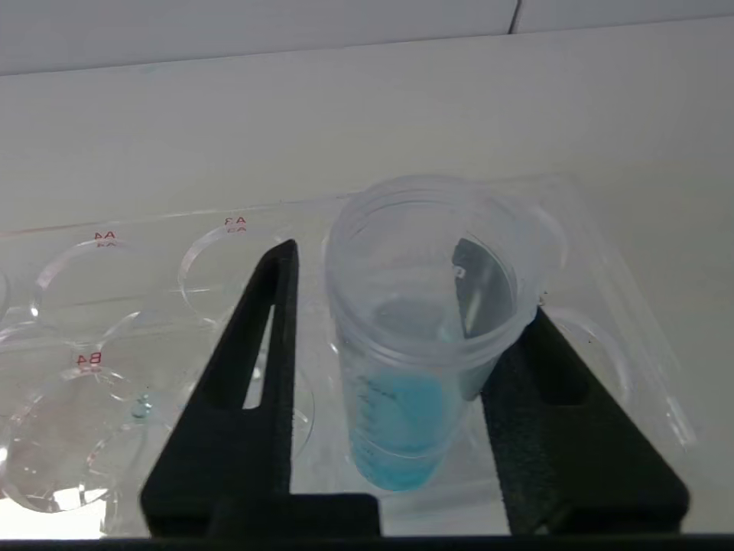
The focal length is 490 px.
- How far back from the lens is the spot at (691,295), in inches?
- 8.7 inches
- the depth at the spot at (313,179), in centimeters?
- 24.3 centimeters
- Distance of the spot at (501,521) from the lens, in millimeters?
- 169 millimeters
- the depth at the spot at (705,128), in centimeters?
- 27.9 centimeters
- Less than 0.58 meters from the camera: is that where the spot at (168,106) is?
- yes
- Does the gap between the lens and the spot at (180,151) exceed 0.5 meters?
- no
